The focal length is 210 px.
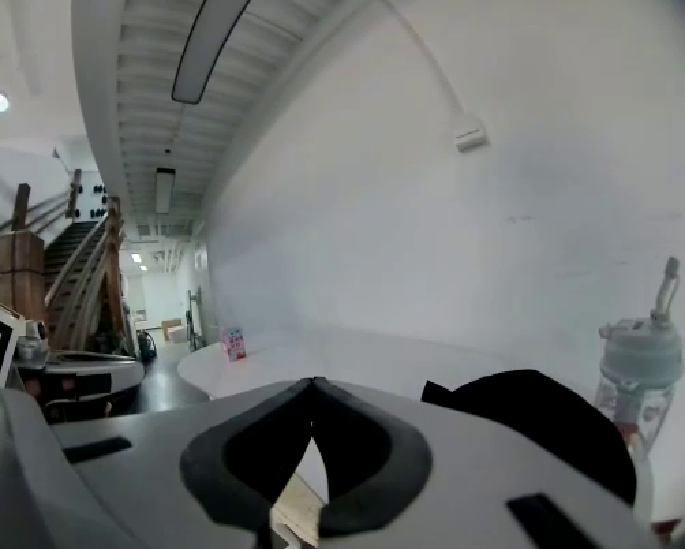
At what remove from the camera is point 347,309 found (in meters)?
0.84

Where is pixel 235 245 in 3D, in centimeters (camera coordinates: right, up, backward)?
(-93.0, 25.9, -163.7)

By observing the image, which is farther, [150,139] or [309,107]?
[150,139]

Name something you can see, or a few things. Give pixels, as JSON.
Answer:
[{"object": "stool", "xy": [296, 504]}]

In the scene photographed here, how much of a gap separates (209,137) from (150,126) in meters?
0.59

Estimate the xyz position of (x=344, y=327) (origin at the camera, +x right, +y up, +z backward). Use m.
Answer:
(0.011, -0.220, -0.851)

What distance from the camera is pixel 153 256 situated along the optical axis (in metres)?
3.30

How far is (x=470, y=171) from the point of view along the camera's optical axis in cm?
50.1

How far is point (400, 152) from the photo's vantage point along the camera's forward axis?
2.063 feet

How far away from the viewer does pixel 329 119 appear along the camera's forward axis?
81.5 cm

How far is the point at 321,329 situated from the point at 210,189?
249.2 centimetres

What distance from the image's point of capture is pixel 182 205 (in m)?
2.58

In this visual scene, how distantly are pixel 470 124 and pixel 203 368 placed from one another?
1063 mm

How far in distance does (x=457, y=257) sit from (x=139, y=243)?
4949 millimetres

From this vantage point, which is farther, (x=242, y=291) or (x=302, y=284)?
(x=242, y=291)

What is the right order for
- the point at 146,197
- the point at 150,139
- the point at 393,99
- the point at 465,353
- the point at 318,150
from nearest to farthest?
the point at 465,353 < the point at 393,99 < the point at 318,150 < the point at 150,139 < the point at 146,197

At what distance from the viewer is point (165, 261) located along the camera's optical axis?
11.333ft

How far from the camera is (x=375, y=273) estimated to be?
2.420 feet
